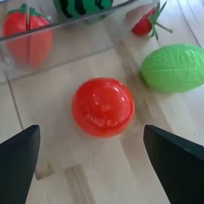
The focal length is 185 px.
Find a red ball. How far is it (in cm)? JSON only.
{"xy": [103, 107], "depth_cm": 14.9}
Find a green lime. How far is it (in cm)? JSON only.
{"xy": [178, 67], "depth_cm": 16.6}
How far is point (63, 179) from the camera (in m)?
0.170
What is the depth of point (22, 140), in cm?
8.2
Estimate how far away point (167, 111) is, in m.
0.201
